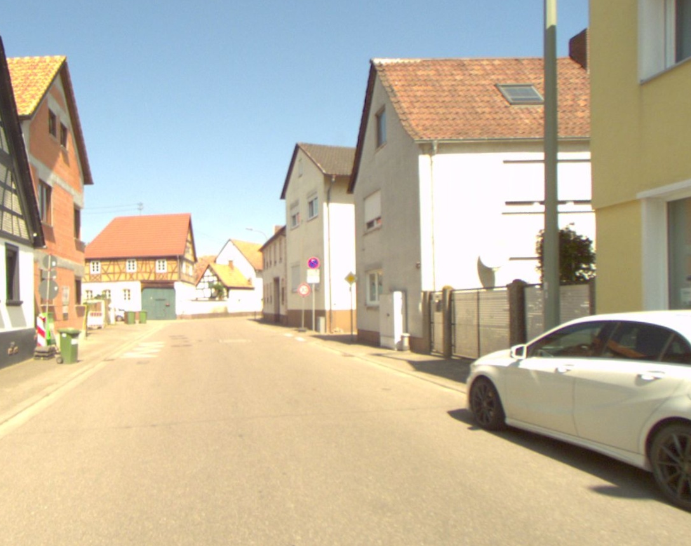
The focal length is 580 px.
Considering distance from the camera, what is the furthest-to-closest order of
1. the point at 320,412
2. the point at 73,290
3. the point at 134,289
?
the point at 134,289, the point at 73,290, the point at 320,412

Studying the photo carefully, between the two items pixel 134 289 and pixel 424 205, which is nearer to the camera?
pixel 424 205

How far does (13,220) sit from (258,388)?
8132 millimetres

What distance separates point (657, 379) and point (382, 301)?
1402 centimetres

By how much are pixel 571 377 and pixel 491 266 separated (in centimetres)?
1133

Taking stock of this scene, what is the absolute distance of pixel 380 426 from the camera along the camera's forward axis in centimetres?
784

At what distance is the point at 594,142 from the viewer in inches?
399

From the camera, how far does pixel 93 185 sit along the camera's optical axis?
23763 millimetres

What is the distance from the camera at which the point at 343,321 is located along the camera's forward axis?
2961cm

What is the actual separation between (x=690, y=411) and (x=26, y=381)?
11415mm

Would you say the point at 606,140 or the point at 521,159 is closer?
the point at 606,140

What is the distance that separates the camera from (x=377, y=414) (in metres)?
8.68

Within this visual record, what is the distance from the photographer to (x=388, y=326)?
1885 centimetres

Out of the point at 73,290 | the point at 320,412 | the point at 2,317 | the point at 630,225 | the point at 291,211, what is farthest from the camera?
the point at 291,211

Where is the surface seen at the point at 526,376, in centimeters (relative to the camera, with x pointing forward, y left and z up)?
(675, -175, -110)

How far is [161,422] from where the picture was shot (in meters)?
7.65

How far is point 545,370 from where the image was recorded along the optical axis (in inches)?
266

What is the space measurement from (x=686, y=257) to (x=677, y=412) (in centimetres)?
487

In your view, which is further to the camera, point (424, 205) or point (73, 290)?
point (73, 290)

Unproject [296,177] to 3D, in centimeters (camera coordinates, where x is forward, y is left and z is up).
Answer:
(3448, 322, 555)

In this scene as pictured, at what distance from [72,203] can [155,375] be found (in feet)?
38.6

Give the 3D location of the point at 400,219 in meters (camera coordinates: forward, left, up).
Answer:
(18.89, -1.37, 1.60)

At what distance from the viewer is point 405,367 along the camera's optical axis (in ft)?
48.2
